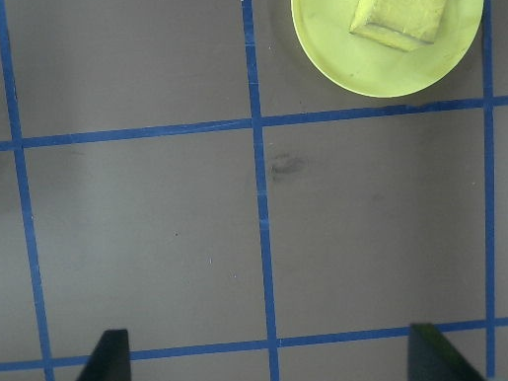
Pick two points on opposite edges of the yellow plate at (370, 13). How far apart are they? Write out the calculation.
Real size ≈ 18.3 cm
Opposite edges: (292, 13), (480, 13)
Apparent size = 480 - 292 = 188 px
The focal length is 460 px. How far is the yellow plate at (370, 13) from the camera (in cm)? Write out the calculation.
Distance = focal length × real size / apparent size = 460 × 18.3 / 188 = 44.8 cm
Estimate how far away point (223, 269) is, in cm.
48.5
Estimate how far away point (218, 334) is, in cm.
49.5
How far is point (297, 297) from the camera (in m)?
0.491
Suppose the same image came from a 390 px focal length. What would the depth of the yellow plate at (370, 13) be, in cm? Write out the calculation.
Distance = focal length × real size / apparent size = 390 × 18.3 / 188 = 38.0 cm
